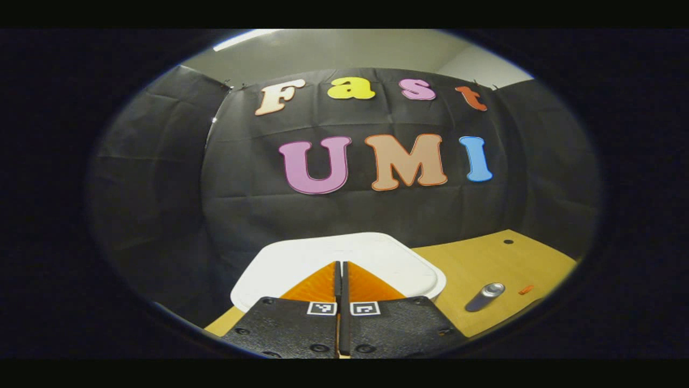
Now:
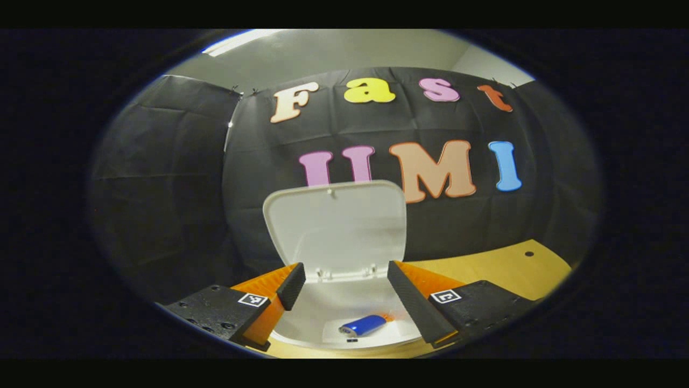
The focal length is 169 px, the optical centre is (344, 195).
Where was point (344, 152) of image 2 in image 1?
[323, 142]
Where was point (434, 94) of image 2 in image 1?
[412, 93]
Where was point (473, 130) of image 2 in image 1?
[445, 126]
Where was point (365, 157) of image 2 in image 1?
[342, 146]
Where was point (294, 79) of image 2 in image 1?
[283, 76]
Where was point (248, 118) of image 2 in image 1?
[234, 110]
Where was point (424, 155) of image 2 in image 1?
[397, 146]
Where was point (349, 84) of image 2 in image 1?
[333, 82]
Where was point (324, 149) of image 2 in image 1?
[304, 139]
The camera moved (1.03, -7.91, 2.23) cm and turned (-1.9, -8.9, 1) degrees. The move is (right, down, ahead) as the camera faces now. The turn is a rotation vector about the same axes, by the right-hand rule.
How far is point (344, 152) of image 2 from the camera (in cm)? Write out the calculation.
In image 1: (323, 142)
Lens distortion: too large to triangulate
Depth ≈ 63.1 cm
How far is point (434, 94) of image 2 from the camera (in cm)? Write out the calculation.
In image 1: (412, 93)
Lens distortion: too large to triangulate
Depth ≈ 50.9 cm
